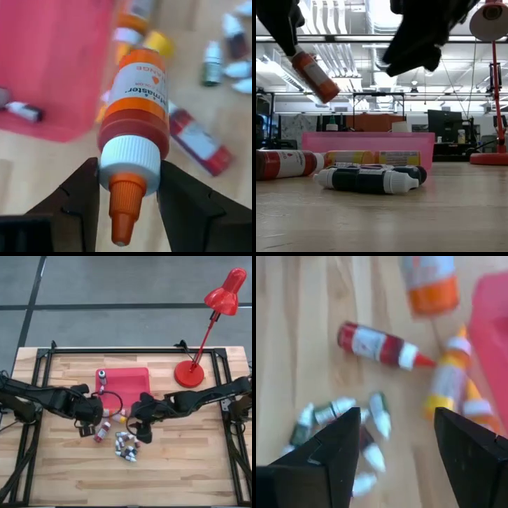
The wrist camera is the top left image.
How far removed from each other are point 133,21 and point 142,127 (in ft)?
0.633

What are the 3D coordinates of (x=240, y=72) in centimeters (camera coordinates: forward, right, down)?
(25.7, 12.2, -5.7)

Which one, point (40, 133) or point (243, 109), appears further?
point (40, 133)

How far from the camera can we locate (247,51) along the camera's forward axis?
25.7cm

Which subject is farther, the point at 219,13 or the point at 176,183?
the point at 219,13

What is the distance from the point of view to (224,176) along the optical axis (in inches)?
10.68

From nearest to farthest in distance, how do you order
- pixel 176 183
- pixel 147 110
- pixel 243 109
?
pixel 176 183
pixel 147 110
pixel 243 109

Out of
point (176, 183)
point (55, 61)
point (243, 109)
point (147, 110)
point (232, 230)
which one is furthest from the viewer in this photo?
point (55, 61)

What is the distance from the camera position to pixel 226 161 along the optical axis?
0.244 m

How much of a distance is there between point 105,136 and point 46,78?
0.230m

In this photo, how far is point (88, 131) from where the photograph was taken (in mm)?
293

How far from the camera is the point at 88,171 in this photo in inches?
3.42

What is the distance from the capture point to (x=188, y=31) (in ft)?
0.913

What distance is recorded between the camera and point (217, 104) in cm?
27.3

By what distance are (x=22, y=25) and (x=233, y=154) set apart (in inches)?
12.36

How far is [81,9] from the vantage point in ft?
0.970

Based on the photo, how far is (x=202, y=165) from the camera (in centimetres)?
24.7

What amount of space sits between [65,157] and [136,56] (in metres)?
0.196

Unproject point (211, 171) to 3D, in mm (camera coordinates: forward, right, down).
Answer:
(246, 88, 48)

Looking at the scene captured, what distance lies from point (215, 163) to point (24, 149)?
23.6 cm

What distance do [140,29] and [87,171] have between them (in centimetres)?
21.5

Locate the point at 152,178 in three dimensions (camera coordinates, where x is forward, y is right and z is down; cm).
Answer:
(9.2, 1.0, 2.1)

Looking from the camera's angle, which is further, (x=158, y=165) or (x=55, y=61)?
(x=55, y=61)
